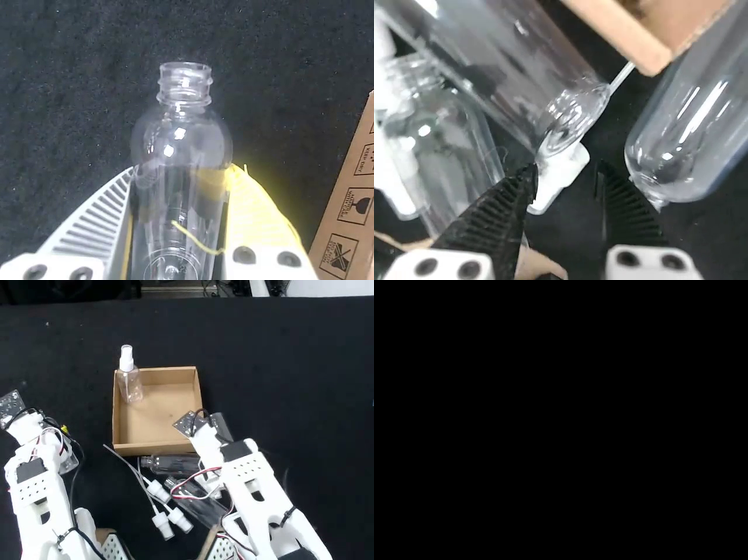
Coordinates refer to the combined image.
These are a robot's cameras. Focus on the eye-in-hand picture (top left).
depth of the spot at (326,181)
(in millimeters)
Approximately 185 millimeters.

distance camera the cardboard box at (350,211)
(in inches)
6.2 inches, roughly.

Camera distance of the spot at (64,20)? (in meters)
0.190 meters or so.

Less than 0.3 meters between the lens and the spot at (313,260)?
yes

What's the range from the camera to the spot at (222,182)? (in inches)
Close to 4.3 inches.

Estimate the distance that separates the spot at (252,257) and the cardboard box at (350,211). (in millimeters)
They're about 113 millimeters apart.

